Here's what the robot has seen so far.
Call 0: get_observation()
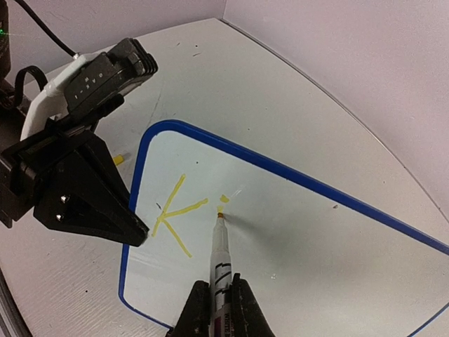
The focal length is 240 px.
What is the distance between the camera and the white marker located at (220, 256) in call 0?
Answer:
About 0.104 m
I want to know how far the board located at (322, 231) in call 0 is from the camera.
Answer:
About 0.129 m
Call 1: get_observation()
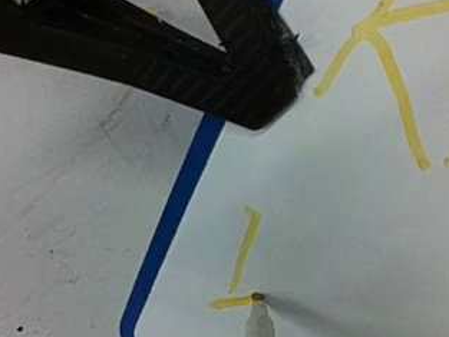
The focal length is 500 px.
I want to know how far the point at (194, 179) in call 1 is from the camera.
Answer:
About 0.131 m
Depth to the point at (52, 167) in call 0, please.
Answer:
About 0.120 m
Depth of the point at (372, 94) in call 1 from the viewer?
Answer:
About 0.106 m
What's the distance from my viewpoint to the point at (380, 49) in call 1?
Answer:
About 0.102 m
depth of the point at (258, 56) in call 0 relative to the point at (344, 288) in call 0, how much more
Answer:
About 0.408 m
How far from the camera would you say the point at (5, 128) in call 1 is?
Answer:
About 0.242 m
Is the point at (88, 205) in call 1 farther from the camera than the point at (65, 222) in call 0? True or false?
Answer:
True
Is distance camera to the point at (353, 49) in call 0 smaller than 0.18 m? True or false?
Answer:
False
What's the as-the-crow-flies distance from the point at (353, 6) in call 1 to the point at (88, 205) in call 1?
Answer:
About 0.167 m
